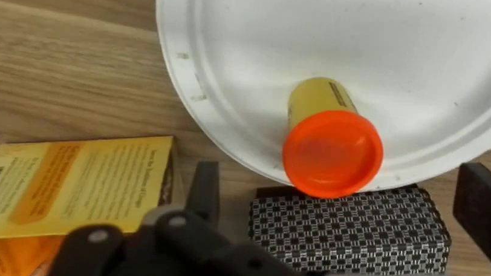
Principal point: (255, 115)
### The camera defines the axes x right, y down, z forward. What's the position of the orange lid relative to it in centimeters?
(3.8, 1.6, 21.9)

